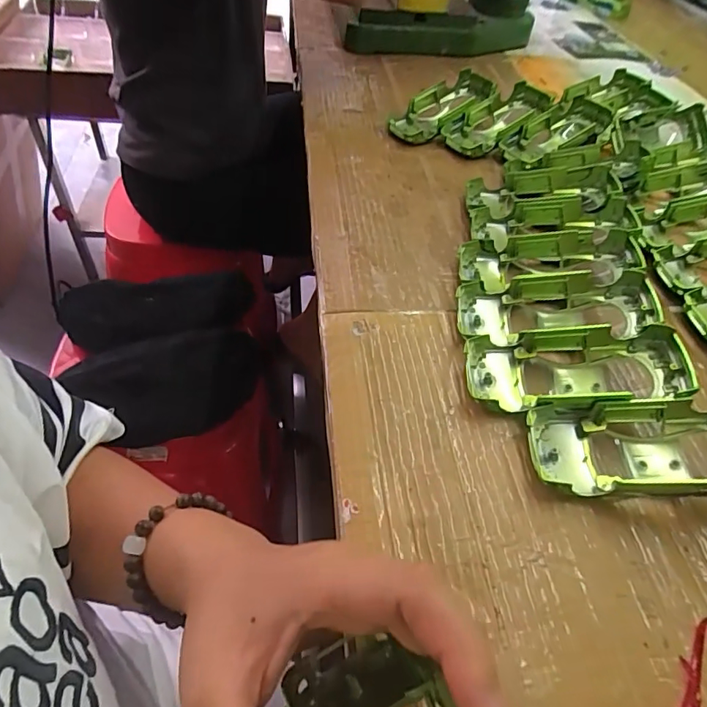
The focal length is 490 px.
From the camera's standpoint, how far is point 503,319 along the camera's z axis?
370 mm

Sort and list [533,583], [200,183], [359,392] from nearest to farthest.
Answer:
1. [533,583]
2. [359,392]
3. [200,183]

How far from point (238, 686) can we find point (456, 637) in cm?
7.4

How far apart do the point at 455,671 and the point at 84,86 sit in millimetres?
1247

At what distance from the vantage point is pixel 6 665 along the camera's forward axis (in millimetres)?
158

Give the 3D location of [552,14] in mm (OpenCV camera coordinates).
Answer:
(359, -613, 888)

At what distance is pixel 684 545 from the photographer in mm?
273

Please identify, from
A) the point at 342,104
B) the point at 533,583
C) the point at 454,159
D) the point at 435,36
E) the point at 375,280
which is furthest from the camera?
the point at 435,36

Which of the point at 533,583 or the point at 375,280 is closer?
the point at 533,583

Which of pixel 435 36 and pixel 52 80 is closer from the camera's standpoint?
pixel 435 36

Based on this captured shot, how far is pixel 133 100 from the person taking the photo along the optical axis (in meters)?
0.726

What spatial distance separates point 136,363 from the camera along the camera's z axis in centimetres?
59.2

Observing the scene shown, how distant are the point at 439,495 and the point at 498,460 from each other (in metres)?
0.046

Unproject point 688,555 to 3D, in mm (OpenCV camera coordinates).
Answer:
(182, 109, 270)

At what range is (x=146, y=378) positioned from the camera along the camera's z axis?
0.571 m

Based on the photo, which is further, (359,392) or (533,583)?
(359,392)

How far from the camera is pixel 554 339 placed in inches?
12.88

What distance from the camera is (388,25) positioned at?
2.139 ft

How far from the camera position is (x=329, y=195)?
0.473 m

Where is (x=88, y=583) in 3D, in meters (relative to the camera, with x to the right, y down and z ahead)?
(-0.142, 0.123, 0.264)

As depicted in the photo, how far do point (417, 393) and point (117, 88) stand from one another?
0.731 meters

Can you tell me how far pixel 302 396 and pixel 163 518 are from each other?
79.5cm

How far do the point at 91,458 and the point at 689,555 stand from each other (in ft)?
1.140
